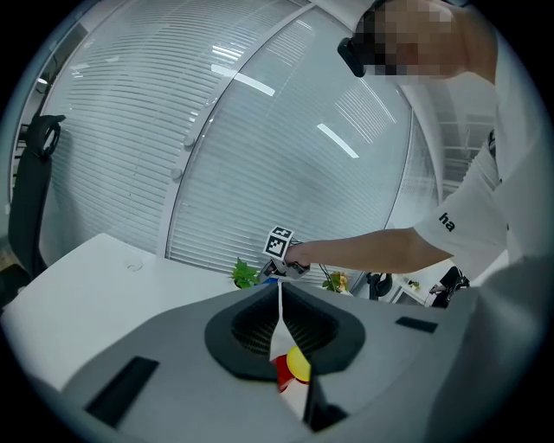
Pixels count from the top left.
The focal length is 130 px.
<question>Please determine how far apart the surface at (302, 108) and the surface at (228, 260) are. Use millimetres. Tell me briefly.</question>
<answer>Around 632 mm.</answer>
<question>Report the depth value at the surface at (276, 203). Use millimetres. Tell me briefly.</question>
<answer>Looks like 463 mm.</answer>
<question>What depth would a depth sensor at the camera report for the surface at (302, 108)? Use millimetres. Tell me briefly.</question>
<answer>Close to 393 mm.</answer>
